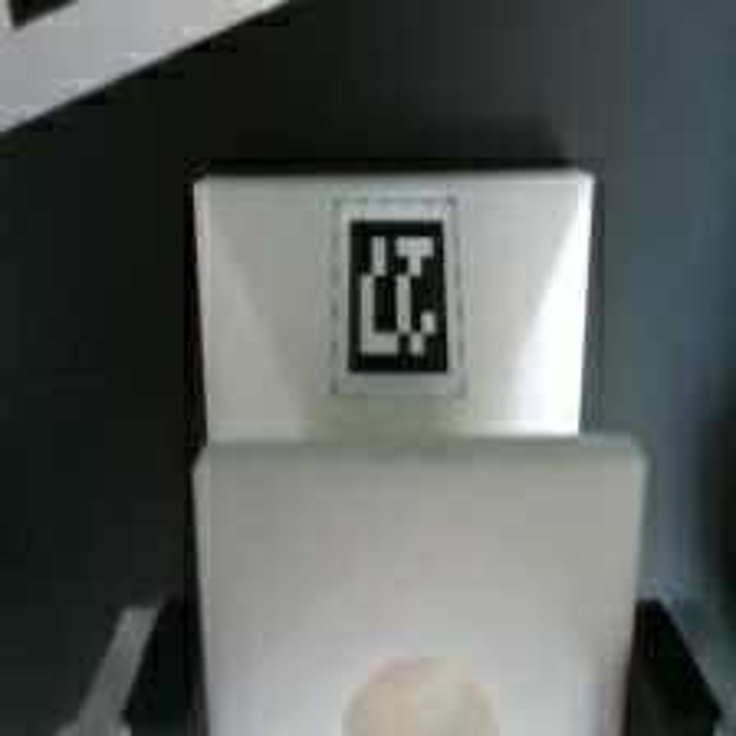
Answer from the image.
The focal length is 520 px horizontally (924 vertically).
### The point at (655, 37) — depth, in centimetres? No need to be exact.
12 cm

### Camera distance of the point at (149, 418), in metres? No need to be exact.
0.13 m

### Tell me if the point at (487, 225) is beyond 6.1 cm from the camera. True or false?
true

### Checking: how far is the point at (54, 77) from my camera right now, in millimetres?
117 mm

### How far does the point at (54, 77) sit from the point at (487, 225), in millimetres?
98 mm

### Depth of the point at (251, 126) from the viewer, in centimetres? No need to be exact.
12 cm

